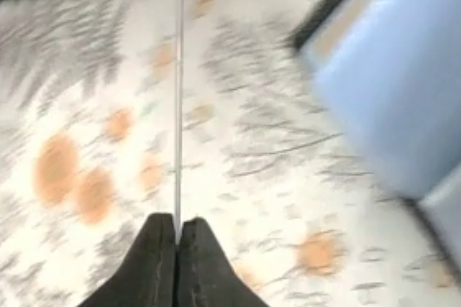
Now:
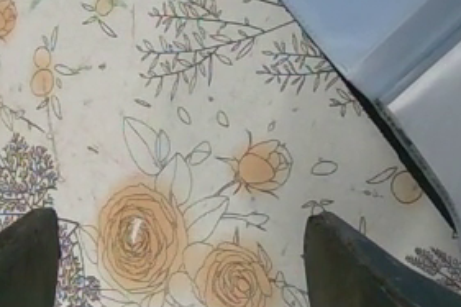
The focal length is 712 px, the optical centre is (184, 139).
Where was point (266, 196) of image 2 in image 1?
[325, 278]
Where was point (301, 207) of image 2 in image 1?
[354, 289]
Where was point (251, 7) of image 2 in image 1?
[317, 117]
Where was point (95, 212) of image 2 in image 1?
hidden
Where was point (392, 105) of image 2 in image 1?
[427, 201]
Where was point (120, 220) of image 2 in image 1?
hidden
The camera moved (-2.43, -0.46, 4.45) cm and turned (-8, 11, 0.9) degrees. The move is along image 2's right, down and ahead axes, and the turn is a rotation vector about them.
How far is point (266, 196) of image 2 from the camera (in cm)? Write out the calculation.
Same point in image 1: (325, 278)
Lens distortion: small
Corrected for the turn = (325, 278) rotated by (8, -11, -0.9) degrees = (186, 174)
Disparity in x = 186 - 266 = -80 px
Pixels from centre = 186 - 184 = 2 px
Depth = (focal length · move right - pixels from centre · move ahead) / disparity = (712 · (-2.43) - 2 · 4.45) / (-80) = (-1730.16 - 8.9) / (-80) = -1739.06 / (-80) = 21.7 cm
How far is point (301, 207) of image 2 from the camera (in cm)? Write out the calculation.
Same point in image 1: (354, 289)
Lens distortion: small
Corrected for the turn = (354, 289) rotated by (8, -11, -0.9) degrees = (214, 183)
Disparity in x = 214 - 301 = -87 px
Pixels from centre = 214 - 184 = 30 px
Depth = (focal length · move right - pixels from centre · move ahead) / disparity = (712 · (-2.43) - 30 · 4.45) / (-87) = (-1730.16 - 133.5) / (-87) = -1863.66 / (-87) = 21.4 cm
